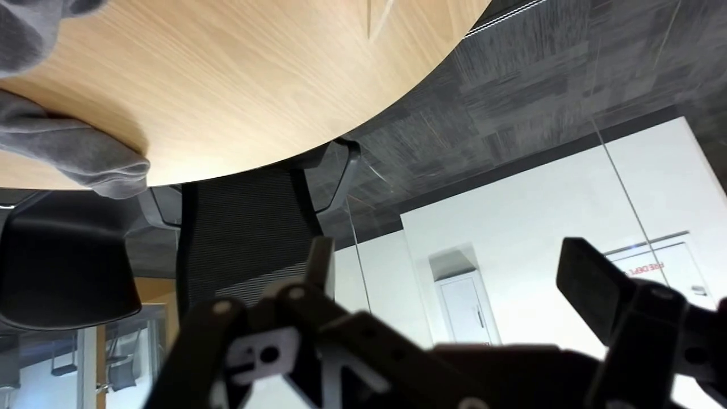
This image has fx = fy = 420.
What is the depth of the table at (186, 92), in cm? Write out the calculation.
True size ≈ 50.7 cm
Edges: (15, 92), (406, 92)
Size in the image = 406 - 15 = 391 px
Distance = focal length × true size / size in the image = 420 × 50.7 / 391 = 54.5 cm
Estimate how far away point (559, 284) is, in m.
0.160
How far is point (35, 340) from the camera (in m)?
3.853
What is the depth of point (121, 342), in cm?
405.4
